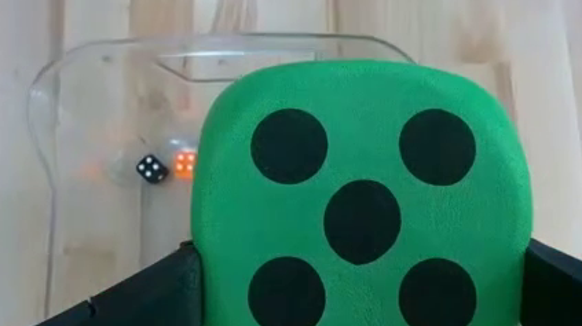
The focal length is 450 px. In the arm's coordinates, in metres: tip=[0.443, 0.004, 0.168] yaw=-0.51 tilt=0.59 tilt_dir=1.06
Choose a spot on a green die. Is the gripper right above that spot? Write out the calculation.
Green die: pixel (362, 200)
Spot straight below the gripper: (369, 269)
Error right in the image ≈ -0.002 m
Error up in the image ≈ 0.015 m
Image right, in the arm's axes = (cos(yaw), sin(yaw)) = (cos(-0.51), sin(-0.51)) = (0.873, -0.488)
Image up, in the arm's axes = (-sin(yaw), cos(yaw)) = (0.488, 0.873)
Move = error right × image right + error up × image up = -0.002 × (0.873, -0.488) + 0.015 × (0.488, 0.873) = (0.006, 0.014) m
New position = tip + move = (0.443, 0.004) + (0.006, 0.014) = (0.449, 0.018) m
Length of the move = √(0.006² + 0.014²) = 0.015 m
Lined up (within 0.02 m)? 0.015 < 0.02, so yes
